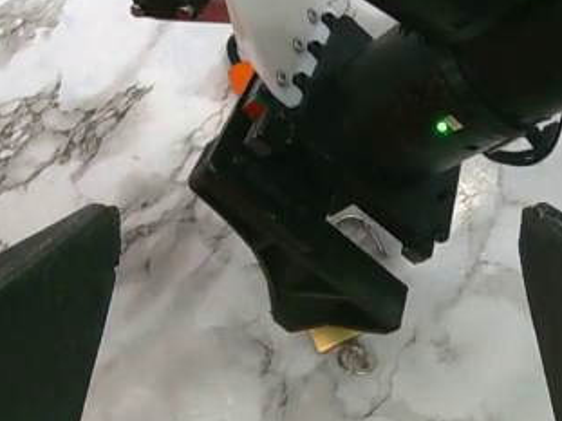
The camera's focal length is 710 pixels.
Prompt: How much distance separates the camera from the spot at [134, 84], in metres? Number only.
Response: 0.445

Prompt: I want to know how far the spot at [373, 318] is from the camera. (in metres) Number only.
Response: 0.282

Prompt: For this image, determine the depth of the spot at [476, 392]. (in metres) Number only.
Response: 0.371

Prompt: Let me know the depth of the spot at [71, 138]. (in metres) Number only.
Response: 0.433

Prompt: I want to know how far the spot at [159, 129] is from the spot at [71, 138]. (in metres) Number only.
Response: 0.052

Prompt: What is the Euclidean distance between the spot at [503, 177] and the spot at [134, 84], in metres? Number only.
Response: 0.233

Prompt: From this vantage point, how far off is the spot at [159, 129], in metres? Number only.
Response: 0.433

